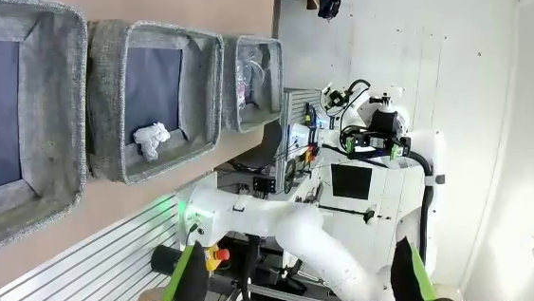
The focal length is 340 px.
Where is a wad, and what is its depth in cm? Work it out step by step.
Location: (151, 136)
Opposite edges: (139, 148), (168, 131)
Apparent size = sqrt((168 - 139)^2 + (148 - 131)^2) = 34 px
Actual size ≈ 5.6 cm
Distance from the camera = focal length * actual size / apparent size = 340 * 5.6 / 34 = 56.0 cm
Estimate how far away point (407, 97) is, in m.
3.32
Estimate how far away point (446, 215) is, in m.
3.47
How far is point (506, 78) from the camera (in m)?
2.90
